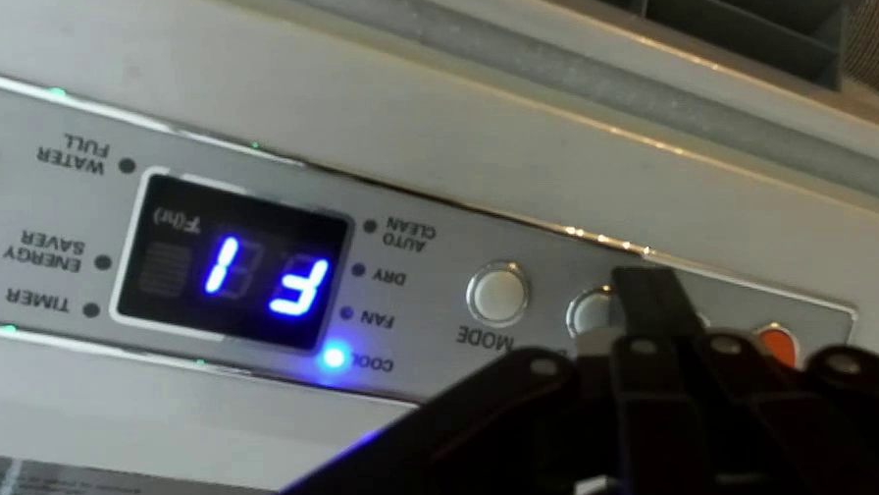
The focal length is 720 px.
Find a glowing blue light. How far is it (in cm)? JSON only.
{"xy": [228, 250], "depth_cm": 15.1}
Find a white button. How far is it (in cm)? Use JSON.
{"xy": [498, 290], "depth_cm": 16.8}
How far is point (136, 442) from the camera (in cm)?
15.4
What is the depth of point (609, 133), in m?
0.168
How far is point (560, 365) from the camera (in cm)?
12.0
